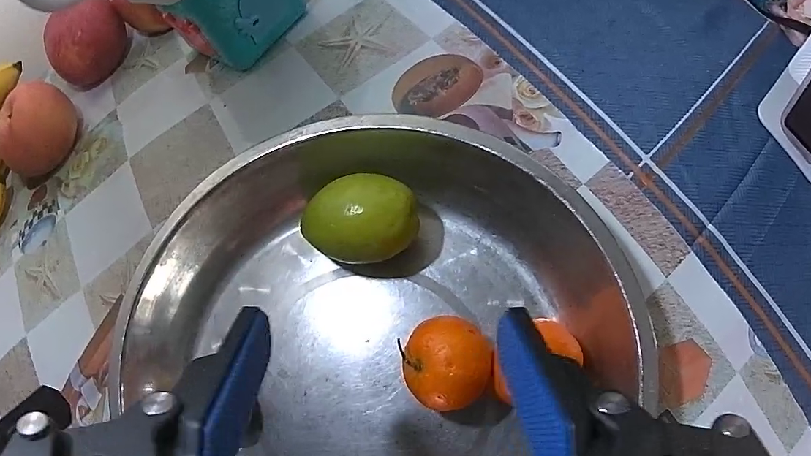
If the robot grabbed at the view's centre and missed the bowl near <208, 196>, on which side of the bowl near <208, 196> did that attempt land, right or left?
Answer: right
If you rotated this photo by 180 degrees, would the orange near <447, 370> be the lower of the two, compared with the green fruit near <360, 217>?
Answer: no
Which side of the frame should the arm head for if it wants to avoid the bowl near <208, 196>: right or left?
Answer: right
